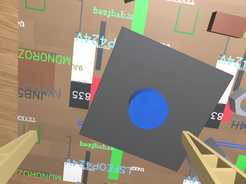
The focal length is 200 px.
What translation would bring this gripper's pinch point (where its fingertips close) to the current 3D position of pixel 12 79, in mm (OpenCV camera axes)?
(-168, -47, 192)

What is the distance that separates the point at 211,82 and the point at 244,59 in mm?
73

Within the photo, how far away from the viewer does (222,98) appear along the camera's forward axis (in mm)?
319

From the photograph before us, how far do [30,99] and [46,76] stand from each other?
0.049m

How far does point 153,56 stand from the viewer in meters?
0.271

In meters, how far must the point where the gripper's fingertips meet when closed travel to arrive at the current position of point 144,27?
0.209

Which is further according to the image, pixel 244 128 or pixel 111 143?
pixel 244 128

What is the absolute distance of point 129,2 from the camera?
0.928 ft

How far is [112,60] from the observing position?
0.898 ft

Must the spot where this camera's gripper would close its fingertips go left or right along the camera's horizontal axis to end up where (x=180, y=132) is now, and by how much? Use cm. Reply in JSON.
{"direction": "right", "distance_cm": 9.5}

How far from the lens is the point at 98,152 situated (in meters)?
0.351

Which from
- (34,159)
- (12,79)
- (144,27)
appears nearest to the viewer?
(144,27)

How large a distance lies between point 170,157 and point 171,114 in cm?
7.2

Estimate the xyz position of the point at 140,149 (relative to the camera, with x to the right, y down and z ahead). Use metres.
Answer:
(0.028, 0.090, 0.311)

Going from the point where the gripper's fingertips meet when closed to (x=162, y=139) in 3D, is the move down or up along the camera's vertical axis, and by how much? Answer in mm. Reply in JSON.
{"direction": "down", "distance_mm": 45}

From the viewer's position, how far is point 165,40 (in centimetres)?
29.6

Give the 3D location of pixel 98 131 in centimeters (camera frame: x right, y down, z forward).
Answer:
(-3.7, 5.9, 30.4)

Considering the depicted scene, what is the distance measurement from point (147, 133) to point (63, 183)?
0.638 ft

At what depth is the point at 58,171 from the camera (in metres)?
0.364

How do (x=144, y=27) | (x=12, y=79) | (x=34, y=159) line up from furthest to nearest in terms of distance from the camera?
1. (x=34, y=159)
2. (x=12, y=79)
3. (x=144, y=27)

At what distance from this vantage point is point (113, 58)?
0.273 metres

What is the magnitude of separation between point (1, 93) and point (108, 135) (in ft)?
0.618

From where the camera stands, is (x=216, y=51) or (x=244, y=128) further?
(x=244, y=128)

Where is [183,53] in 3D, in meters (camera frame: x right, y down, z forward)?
(0.081, -0.052, 0.269)

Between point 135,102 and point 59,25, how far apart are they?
0.160 m

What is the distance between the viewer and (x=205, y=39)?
29.4cm
